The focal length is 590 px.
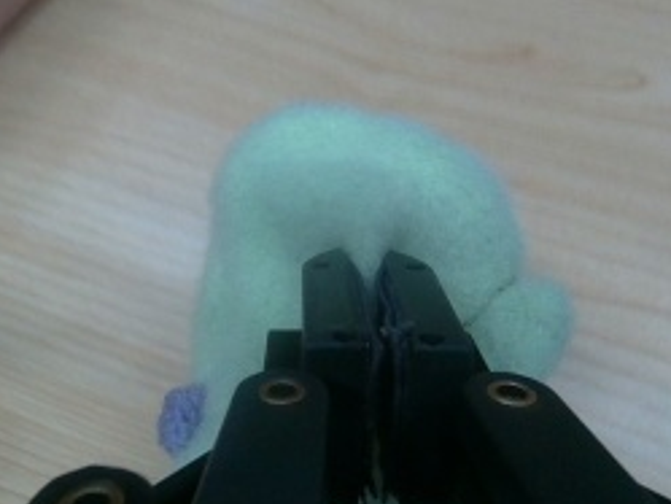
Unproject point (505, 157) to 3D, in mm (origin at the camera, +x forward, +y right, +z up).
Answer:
(209, 59, 33)

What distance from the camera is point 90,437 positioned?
0.16 m

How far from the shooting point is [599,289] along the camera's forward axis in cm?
18.3

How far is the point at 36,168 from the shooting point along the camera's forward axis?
0.21 meters

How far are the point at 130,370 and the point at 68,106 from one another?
0.374ft

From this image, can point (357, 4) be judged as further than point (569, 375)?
Yes

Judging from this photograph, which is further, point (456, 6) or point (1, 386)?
point (456, 6)

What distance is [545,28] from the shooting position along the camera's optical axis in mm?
242

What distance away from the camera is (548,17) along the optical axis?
24.5 cm

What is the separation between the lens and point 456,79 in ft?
0.75

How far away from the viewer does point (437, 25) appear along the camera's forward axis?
0.24 m

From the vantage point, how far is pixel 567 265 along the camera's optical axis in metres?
0.19

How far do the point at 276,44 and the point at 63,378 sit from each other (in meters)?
0.15

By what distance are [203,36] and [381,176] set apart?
0.18 m

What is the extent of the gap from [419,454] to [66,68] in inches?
8.72

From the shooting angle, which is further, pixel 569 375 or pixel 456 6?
pixel 456 6

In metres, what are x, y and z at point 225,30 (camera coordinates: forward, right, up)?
(0.243, -0.046, 0.091)

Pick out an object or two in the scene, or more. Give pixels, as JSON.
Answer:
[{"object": "green glove", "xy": [359, 206]}]
